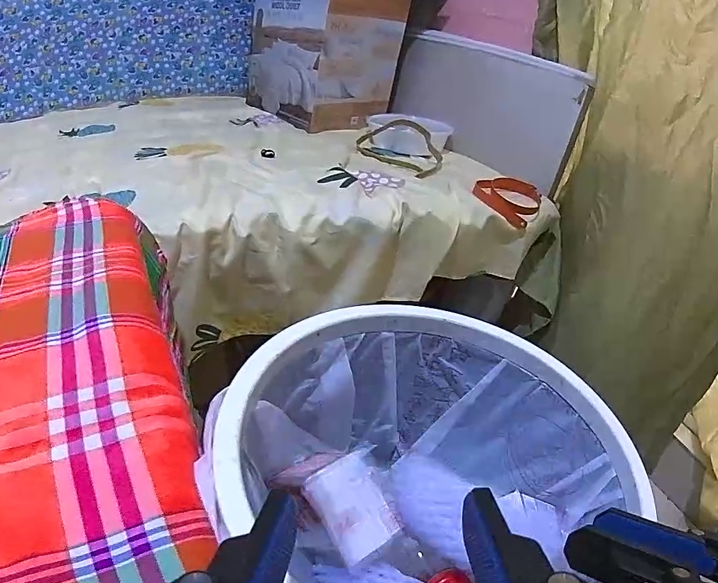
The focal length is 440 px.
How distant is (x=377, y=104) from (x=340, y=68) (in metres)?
0.20

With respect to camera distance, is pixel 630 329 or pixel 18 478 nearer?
pixel 18 478

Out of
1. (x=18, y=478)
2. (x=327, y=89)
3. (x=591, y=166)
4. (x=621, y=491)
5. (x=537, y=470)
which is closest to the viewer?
(x=18, y=478)

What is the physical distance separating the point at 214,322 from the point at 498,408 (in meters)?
0.43

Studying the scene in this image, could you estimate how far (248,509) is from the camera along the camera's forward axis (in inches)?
5.88

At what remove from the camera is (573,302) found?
93.9cm

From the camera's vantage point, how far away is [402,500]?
0.21 meters

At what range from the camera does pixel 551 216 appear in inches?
36.77

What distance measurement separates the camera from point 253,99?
1347 millimetres

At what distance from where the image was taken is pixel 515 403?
0.29 metres

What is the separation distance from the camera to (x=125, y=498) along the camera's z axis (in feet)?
0.46

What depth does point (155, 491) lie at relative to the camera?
0.15 meters

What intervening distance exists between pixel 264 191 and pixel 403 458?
511 mm

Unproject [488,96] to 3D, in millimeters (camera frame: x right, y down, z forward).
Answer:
(337, -550, 1083)

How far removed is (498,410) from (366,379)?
100 mm

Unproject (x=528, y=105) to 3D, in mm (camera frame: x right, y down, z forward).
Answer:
(414, -496, 995)

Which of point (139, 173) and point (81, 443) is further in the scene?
point (139, 173)
